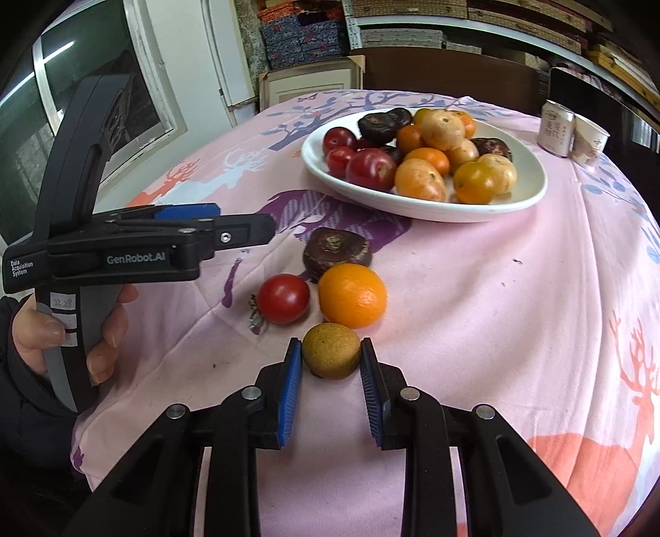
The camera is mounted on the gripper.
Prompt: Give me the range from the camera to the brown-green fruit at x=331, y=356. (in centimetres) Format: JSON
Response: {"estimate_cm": 10.9}

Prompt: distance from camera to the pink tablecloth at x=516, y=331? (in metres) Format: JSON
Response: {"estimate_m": 0.119}

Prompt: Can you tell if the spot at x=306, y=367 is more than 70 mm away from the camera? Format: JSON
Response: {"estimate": true}

